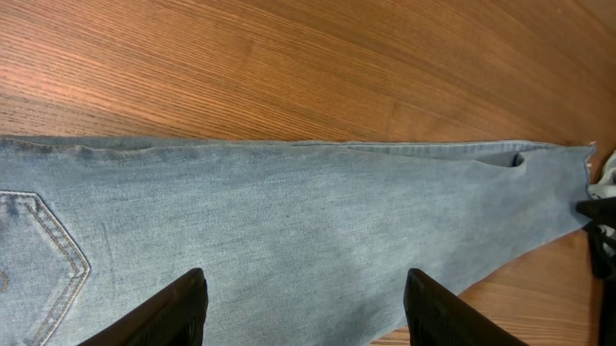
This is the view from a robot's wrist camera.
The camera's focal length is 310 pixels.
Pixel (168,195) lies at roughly 24.9 centimeters from the camera.
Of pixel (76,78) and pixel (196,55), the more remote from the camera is pixel (196,55).
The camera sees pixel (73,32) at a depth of 22.5 centimeters.
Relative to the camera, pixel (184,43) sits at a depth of 25.6 centimeters.
